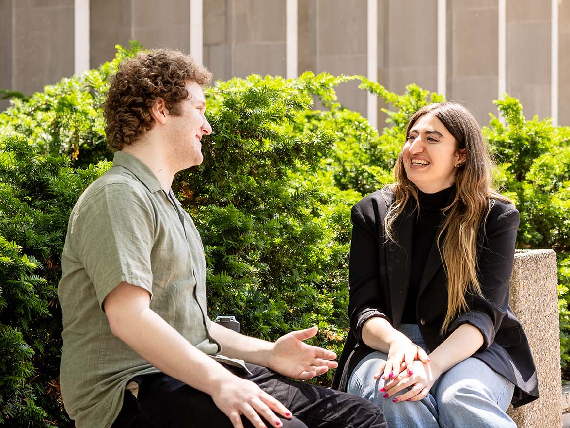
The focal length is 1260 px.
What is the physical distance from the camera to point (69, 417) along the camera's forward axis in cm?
424

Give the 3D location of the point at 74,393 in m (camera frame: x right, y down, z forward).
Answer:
(-0.66, 0.56, 3.96)

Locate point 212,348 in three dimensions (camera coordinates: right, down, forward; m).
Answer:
(-0.24, 0.44, 4.11)

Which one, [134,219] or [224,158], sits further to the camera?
[224,158]

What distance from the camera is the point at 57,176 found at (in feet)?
18.5

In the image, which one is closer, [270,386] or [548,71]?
[270,386]

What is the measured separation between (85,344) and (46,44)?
1151cm

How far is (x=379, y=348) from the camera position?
4707 mm

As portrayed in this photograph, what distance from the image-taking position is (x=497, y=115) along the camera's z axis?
23660mm

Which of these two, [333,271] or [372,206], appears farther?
[333,271]

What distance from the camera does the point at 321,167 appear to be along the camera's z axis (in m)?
6.59

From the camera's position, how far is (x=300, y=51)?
20.2 meters

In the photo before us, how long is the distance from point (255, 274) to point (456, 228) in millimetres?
1304

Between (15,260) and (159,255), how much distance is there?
97 cm

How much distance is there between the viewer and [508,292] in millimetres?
5292

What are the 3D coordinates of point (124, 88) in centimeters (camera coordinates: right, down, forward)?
(-52, -41, 414)

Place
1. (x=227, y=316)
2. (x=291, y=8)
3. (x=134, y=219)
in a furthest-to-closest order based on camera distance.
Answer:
(x=291, y=8) → (x=227, y=316) → (x=134, y=219)

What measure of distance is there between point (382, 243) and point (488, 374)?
683 millimetres

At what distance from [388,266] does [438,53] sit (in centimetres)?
1622

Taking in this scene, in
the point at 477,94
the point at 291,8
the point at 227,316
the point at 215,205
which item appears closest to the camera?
the point at 227,316

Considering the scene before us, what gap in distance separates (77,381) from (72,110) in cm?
243

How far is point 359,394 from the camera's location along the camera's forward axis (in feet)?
15.1

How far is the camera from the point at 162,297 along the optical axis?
397 centimetres
